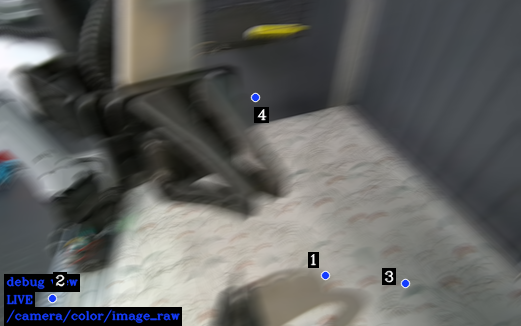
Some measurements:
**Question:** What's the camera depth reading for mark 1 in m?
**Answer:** 0.427

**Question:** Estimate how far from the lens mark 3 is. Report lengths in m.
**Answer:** 0.418

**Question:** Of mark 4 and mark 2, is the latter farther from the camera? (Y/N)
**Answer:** N.

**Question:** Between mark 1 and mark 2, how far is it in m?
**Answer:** 0.519

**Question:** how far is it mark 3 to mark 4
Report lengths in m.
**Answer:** 0.593

